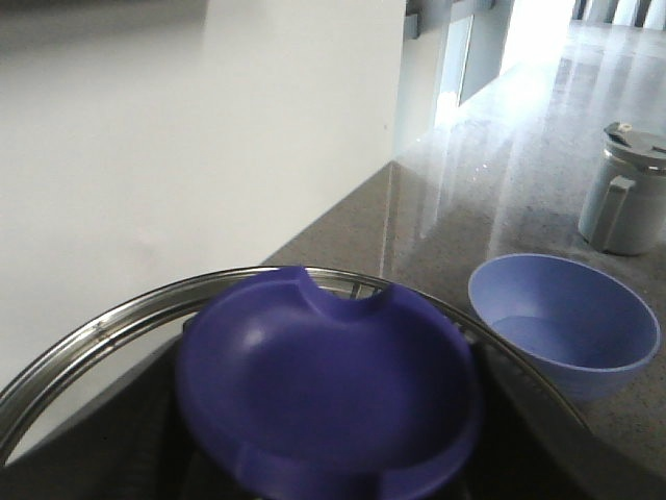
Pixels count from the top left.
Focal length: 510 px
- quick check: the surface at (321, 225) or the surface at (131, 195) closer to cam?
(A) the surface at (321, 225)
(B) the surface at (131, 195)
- B
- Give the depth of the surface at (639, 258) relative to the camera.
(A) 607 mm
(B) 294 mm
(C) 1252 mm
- A
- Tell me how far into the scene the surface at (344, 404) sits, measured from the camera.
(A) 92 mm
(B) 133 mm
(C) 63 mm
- A
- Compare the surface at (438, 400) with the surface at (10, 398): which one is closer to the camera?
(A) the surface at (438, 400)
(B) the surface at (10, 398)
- A
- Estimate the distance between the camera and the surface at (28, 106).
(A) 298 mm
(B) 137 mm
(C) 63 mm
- A
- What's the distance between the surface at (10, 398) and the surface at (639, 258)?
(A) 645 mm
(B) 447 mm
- A
